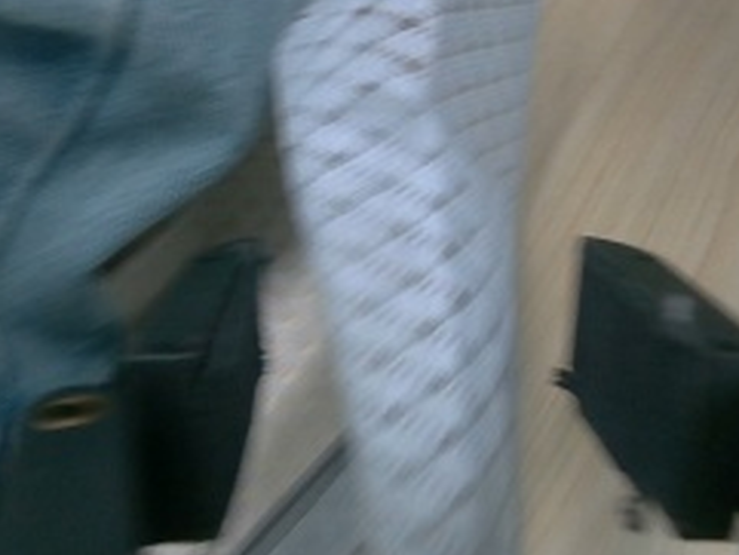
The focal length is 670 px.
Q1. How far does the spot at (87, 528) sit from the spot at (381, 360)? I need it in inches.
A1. 1.5in.

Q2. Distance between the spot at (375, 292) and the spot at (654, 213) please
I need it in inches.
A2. 3.7in.

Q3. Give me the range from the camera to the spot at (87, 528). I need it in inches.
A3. 2.1in.

